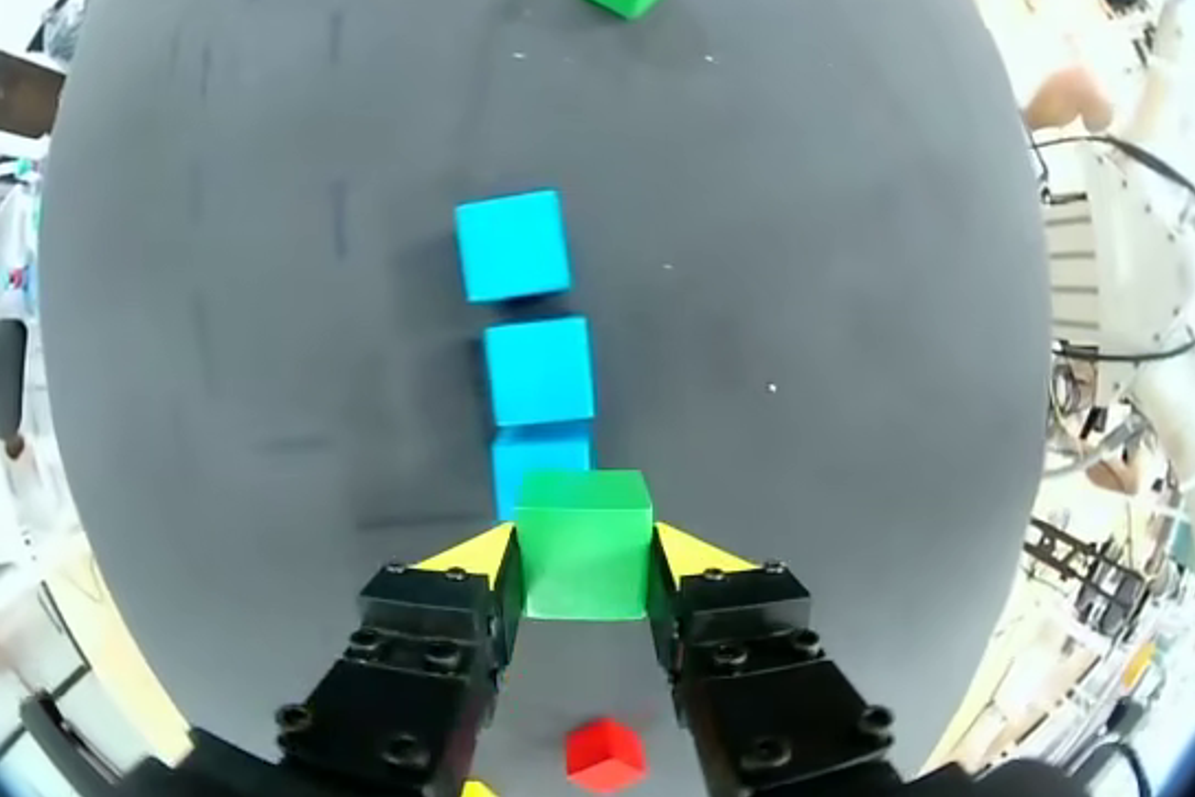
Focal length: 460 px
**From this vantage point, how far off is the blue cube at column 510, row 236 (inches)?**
5.2 in.

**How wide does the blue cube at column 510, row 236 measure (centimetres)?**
3.2 cm.

